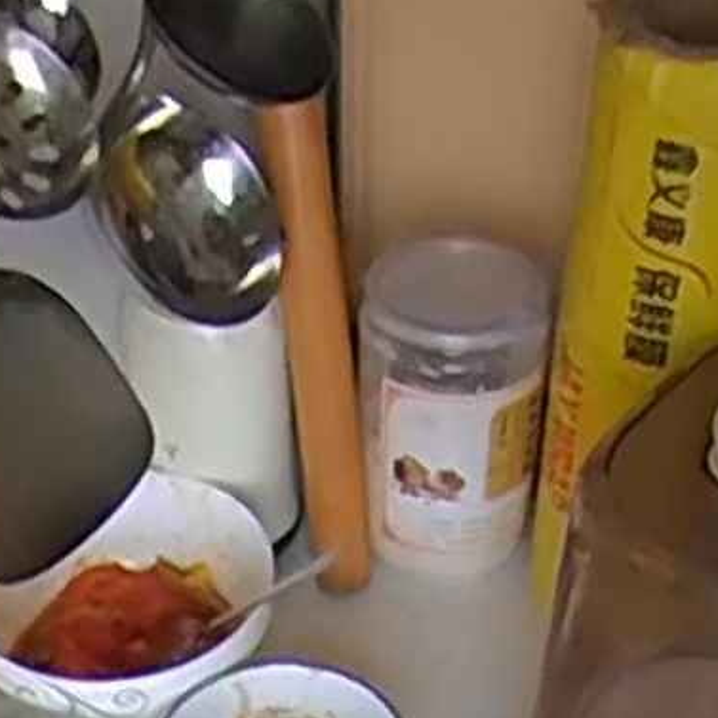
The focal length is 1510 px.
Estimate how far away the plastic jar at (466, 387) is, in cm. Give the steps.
Edge pixels: (454, 237), (454, 577)
True size ~ 17.1 cm
Size in the image = 577 - 237 = 340 px
Distance from the camera = focal length * true size / size in the image = 1510 * 17.1 / 340 = 75.9 cm
